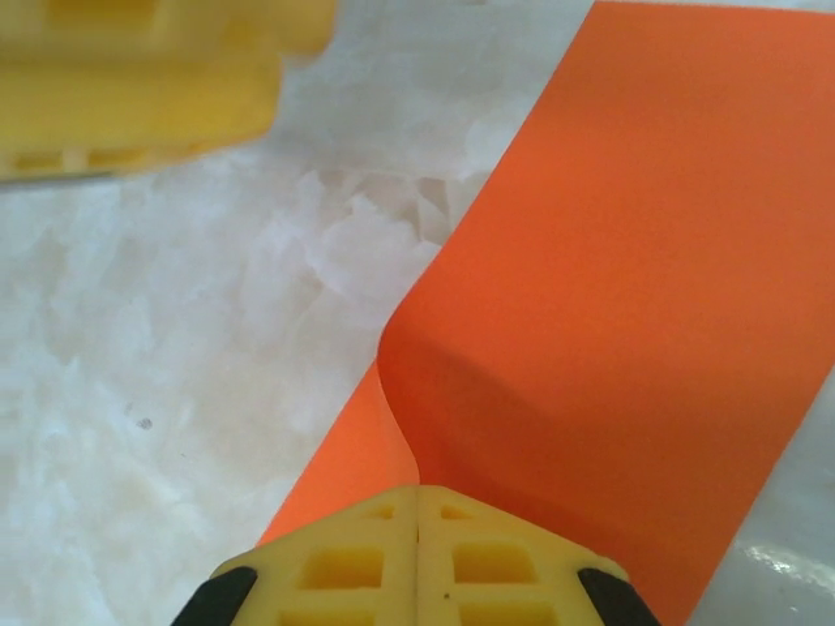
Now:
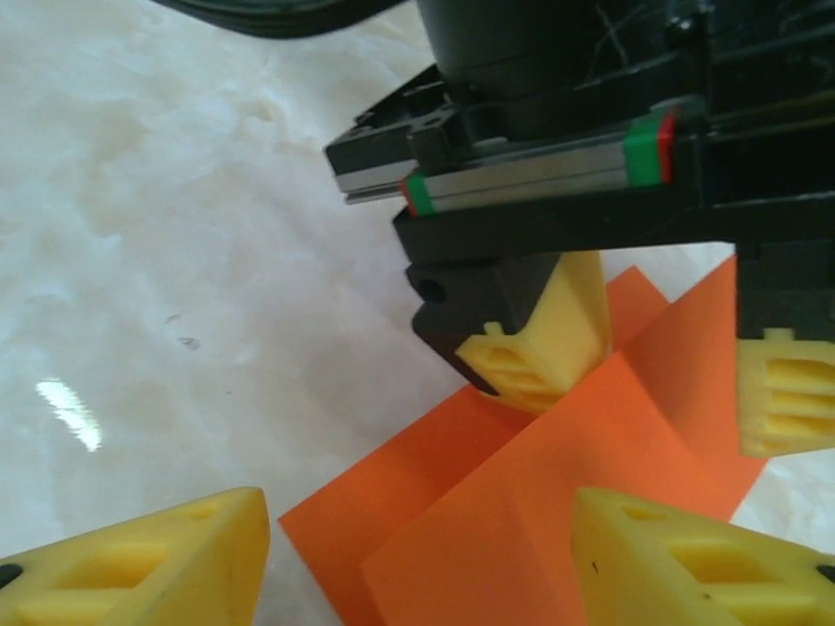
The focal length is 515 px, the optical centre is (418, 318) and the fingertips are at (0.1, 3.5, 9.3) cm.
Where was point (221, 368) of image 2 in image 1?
[172, 434]
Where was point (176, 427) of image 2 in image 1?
[156, 505]
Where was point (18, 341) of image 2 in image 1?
[48, 481]
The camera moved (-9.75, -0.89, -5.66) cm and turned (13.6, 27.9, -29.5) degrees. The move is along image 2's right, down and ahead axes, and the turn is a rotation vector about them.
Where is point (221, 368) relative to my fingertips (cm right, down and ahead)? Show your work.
Match in image 1: (172, 434)
Lens distortion: small
Corrected for the turn = (172, 434) rotated by (-13.6, -27.9, 29.5) degrees = (-403, 350)
Shift in x = -403 - 221 = -624 px
Pixels from centre = -403 - 418 = -821 px
Depth = (focal length * move right - pixels from centre * move ahead) / shift = (515 * (-9.75) - (-821) * (-5.66)) / (-624) = (-5021.25 - 4646.86) / (-624) = -9668.11 / (-624) = 15.5 cm
Right of the camera = (x - centre x) * depth / focal length = (221 - 418) * 15.5 / 515 = -5.9 cm
Down from the camera = (y - centre y) * depth / focal length = (368 - 318) * 15.5 / 515 = 1.5 cm
Offset = (right, down, depth) - fingertips = (-5.9, 1.5, 15.5) - (0.1, 3.5, 9.3) = (-6.0, -2.0, 6.2) cm
Between the fingers? no
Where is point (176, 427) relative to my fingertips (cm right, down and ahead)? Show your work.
Match in image 1: (156, 505)
Lens distortion: small
Corrected for the turn = (156, 505) rotated by (-13.6, -27.9, 29.5) degrees = (-567, 448)
Shift in x = -567 - 176 = -743 px
Pixels from centre = -567 - 418 = -985 px
Depth = (focal length * move right - pixels from centre * move ahead) / shift = (515 * (-9.75) - (-985) * (-5.66)) / (-743) = (-5021.25 - 5575.1) / (-743) = -10596.35 / (-743) = 14.3 cm
Right of the camera = (x - centre x) * depth / focal length = (176 - 418) * 14.3 / 515 = -6.7 cm
Down from the camera = (y - centre y) * depth / focal length = (427 - 318) * 14.3 / 515 = 3.0 cm
Offset = (right, down, depth) - fingertips = (-6.7, 3.0, 14.3) - (0.1, 3.5, 9.3) = (-6.8, -0.5, 5.0) cm
Between the fingers? no
